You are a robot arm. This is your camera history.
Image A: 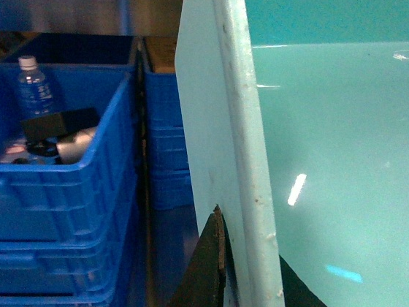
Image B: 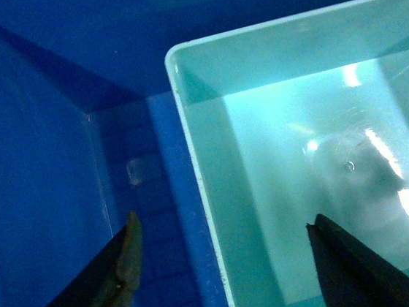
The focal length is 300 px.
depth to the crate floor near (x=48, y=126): 23.1 cm.
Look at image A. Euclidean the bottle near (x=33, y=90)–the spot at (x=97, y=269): 45.1 cm.
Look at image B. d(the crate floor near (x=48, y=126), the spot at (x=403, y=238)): 34.1 cm.
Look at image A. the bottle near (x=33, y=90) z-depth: 69.3 cm.
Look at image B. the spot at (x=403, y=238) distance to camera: 29.0 cm.
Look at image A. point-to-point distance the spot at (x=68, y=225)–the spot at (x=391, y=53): 46.0 cm.
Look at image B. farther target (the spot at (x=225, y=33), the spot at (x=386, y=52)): The spot at (x=386, y=52).
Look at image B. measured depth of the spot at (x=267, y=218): 29.4 cm.
